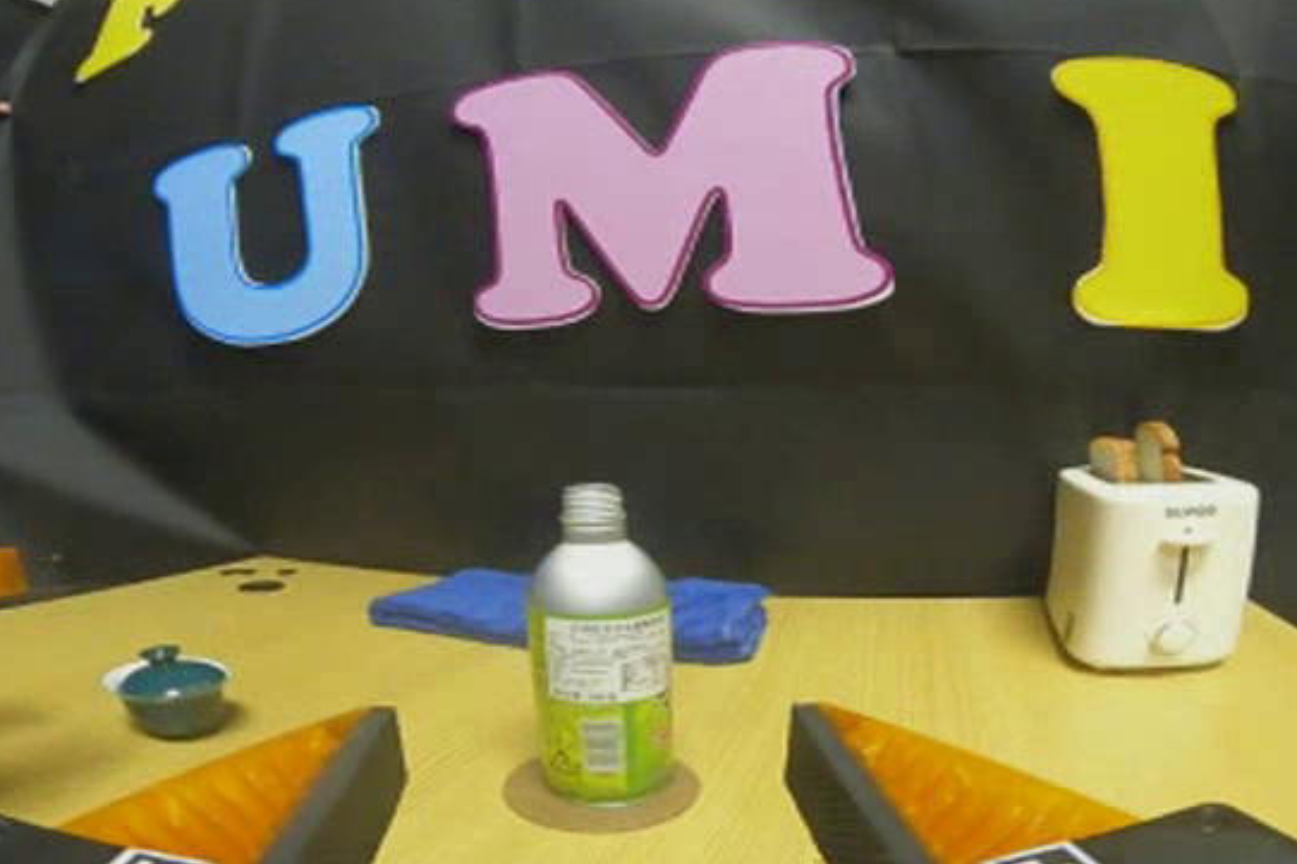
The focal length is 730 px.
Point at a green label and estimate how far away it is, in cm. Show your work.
Position in the image: (604, 659)
Edge pixels: (540, 709), (669, 702)
Size in the image = √((669 - 540)² + (709 - 702)²) = 129 px
Actual size ≈ 5.9 cm
Distance = focal length · actual size / size in the image = 730 · 5.9 / 129 = 33.4 cm
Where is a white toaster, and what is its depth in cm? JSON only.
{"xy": [1157, 539], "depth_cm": 35.7}
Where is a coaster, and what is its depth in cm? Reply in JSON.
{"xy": [573, 814], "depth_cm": 31.6}
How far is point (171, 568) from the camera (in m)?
0.847
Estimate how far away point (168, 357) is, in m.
0.779
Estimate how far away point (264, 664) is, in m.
0.539
